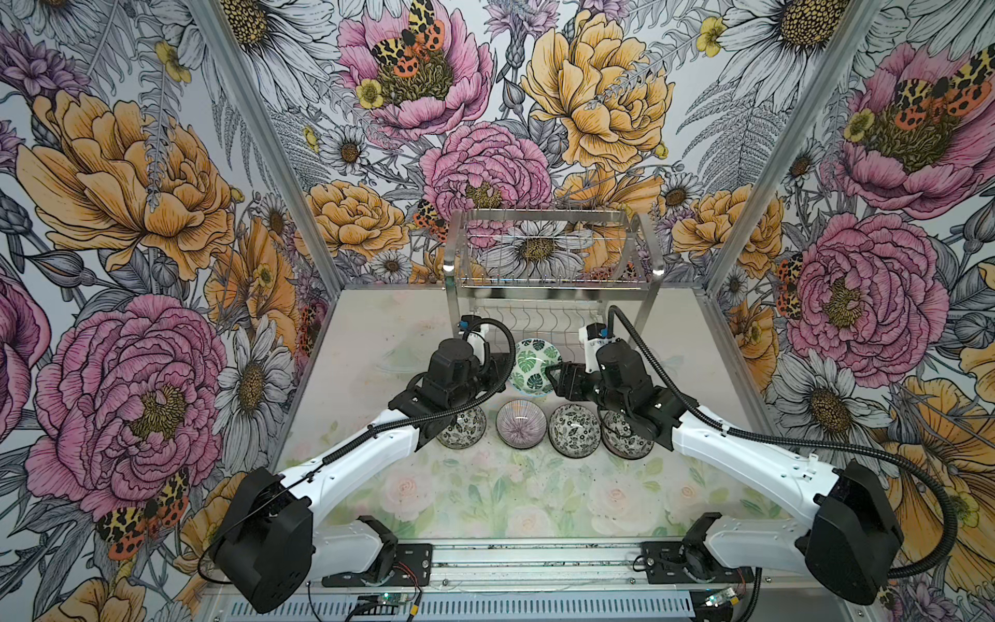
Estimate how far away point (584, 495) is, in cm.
83.9
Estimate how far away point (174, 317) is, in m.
0.66
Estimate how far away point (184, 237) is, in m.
0.68
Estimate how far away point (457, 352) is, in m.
0.62
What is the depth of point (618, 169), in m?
0.99
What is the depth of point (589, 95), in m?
0.85
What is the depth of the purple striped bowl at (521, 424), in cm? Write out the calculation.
True size ≈ 11.3 cm
Opposite edges: (503, 442), (539, 406)
Size in the image = sqrt((539 - 503)^2 + (442 - 406)^2) = 51 px
Focal length ≈ 390 px
Distance = focal length * true size / size in the image = 390 * 11.3 / 51 = 86.4 cm
